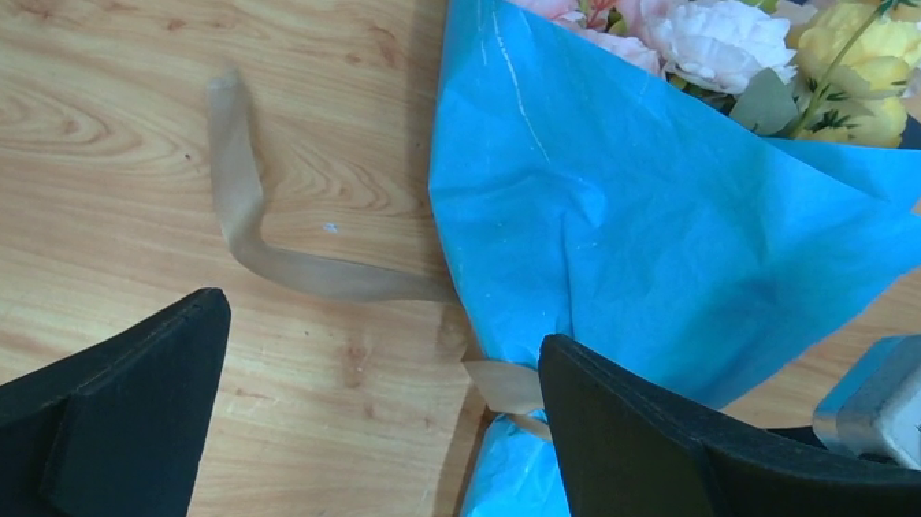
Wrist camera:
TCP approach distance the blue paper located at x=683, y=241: 3.6 inches
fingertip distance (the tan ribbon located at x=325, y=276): 7.6 inches
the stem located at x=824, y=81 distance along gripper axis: 6.2 inches
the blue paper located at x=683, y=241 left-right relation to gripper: right
